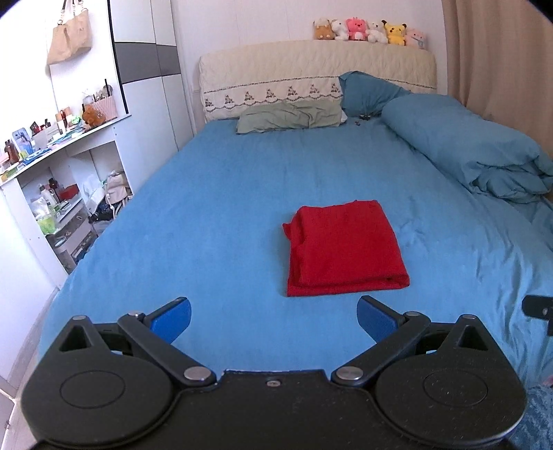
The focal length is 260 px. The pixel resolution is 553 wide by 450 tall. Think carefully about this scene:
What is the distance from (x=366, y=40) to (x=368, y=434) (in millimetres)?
2034

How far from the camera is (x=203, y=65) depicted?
1.500m

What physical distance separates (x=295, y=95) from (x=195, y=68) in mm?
807

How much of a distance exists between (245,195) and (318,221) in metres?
0.273

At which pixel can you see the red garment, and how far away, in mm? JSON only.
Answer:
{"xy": [341, 247], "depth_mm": 500}

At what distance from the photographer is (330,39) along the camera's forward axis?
53.11 inches

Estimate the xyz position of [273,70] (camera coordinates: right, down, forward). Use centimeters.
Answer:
(-1.6, -117.4, 149.6)

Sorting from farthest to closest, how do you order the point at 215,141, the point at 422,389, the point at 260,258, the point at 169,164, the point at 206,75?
the point at 206,75 → the point at 215,141 → the point at 169,164 → the point at 260,258 → the point at 422,389

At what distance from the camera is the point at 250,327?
15.40 inches

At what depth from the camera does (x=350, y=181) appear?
0.765 metres

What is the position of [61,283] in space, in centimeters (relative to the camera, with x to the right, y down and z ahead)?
(-111.0, 22.2, 97.3)

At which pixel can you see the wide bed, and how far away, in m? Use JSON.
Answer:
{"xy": [225, 194], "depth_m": 0.772}

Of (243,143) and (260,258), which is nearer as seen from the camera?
(260,258)

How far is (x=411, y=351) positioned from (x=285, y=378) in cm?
4.9

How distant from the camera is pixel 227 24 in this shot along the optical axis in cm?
135.8

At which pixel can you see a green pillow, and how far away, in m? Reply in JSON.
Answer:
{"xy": [290, 117], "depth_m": 1.343}

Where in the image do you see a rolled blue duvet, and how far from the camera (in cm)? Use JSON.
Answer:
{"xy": [467, 144], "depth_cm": 61.8}

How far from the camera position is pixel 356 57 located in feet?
4.529

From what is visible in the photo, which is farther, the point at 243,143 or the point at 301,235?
the point at 243,143

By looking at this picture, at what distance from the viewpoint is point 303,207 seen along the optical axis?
1.984ft

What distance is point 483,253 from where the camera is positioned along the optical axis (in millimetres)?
440
